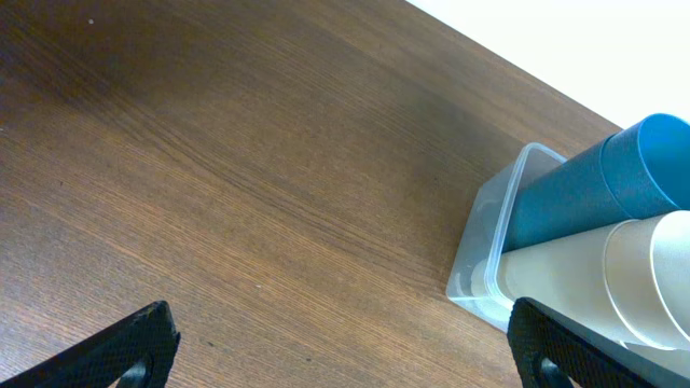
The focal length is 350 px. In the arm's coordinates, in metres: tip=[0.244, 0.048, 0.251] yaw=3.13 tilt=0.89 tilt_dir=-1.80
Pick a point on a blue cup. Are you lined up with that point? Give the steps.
Blue cup: pixel (621, 182)
Spot straight below the gripper: (269, 335)
Gap right in the picture ≈ 0.242 m
Gap up in the picture ≈ 0.109 m
Picture right, in the arm's axes = (cos(yaw), sin(yaw)) = (cos(3.13), sin(3.13)) = (-1.000, 0.012)
Picture up, in the arm's axes = (-sin(yaw), cos(yaw)) = (-0.012, -1.000)
Move = gap right * picture right + gap up * picture up = 0.242 * (-1.000, 0.012) + 0.109 * (-0.012, -1.000) = (-0.243, -0.106) m
Target = tip + move = (0.244, 0.048) + (-0.243, -0.106) = (0.001, -0.058) m
Length of the move = sqrt((-0.243)^2 + (-0.106)^2) = 0.265 m
Lined up (within 0.02 m)? 0.265 >= 0.02, so no
